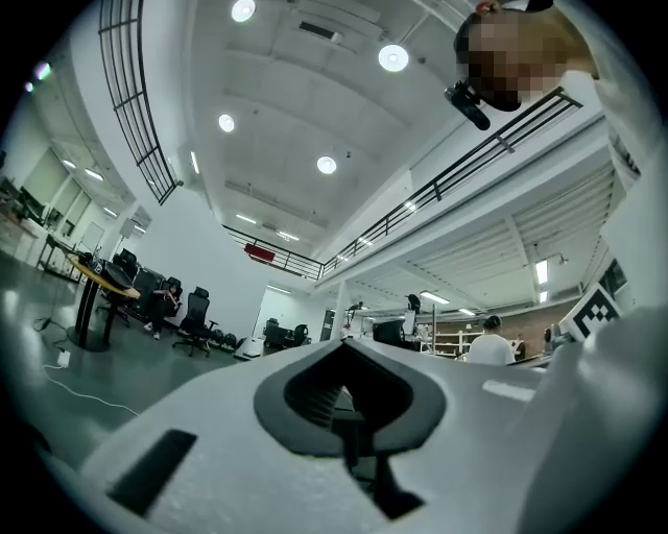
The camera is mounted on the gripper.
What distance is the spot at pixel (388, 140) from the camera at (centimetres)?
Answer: About 346.8 cm.
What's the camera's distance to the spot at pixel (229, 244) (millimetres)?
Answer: About 3444 mm.
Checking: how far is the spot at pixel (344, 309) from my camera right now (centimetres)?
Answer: About 347.4 cm.
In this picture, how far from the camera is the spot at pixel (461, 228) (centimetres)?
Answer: About 158.8 cm.
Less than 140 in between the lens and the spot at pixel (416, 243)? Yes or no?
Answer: Yes.
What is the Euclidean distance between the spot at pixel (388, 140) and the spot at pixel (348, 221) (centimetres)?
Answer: About 273.4 cm.
